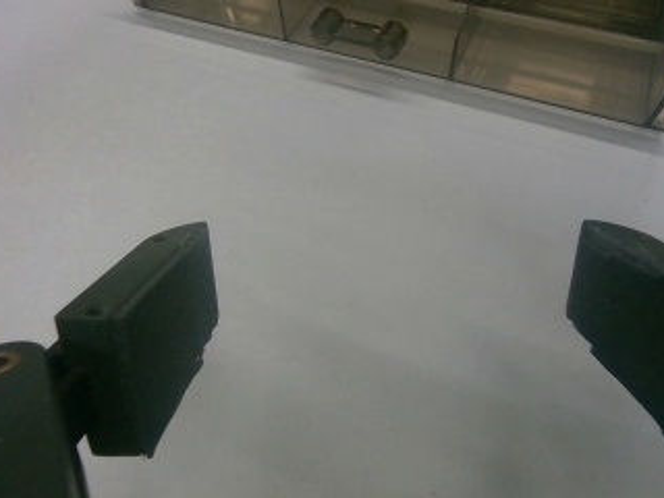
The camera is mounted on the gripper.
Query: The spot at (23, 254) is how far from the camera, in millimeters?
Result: Depth: 146 millimeters.
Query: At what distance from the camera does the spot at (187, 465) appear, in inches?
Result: Estimated at 4.3 inches.
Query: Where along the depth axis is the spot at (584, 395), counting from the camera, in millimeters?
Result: Somewhere near 112 millimeters.
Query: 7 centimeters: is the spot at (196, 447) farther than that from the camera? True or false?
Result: true
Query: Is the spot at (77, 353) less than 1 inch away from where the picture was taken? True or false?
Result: false
